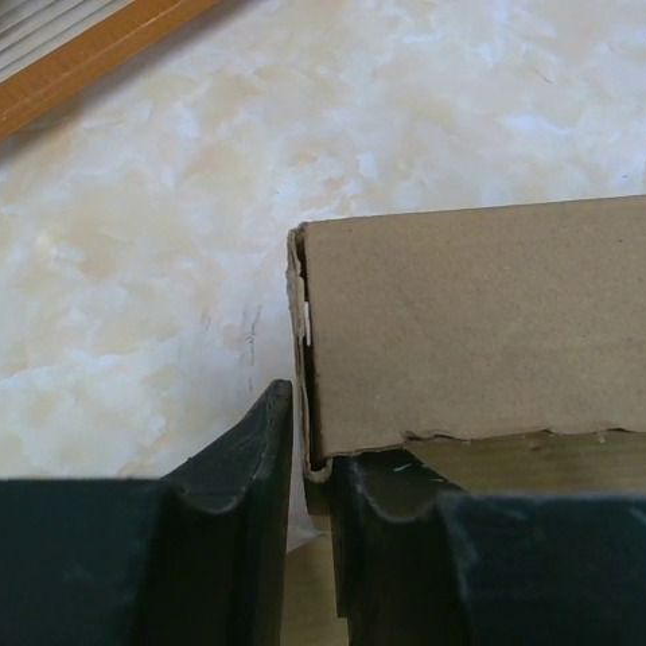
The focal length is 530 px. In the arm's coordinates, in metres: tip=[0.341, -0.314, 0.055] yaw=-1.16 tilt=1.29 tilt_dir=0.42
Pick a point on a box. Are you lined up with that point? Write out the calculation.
Box: pixel (509, 322)
Going straight down, the gripper lands at: (309, 391)
Error right in the image ≈ 0.040 m
Error up in the image ≈ -0.003 m
Image right, in the arm's axes = (cos(yaw), sin(yaw)) = (cos(-1.16), sin(-1.16)) = (0.399, -0.917)
Image up, in the arm's axes = (-sin(yaw), cos(yaw)) = (0.917, 0.399)
Move = error right * image right + error up * image up = 0.040 * (0.399, -0.917) + (-0.003) * (0.917, 0.399) = (0.013, -0.038) m
Goal = tip + move = (0.341, -0.314) + (0.013, -0.038) = (0.354, -0.352) m
Length of the move = sqrt(0.013^2 + (-0.038)^2) = 0.040 m
Lined up (within 0.02 m)? 0.040 >= 0.02, so no
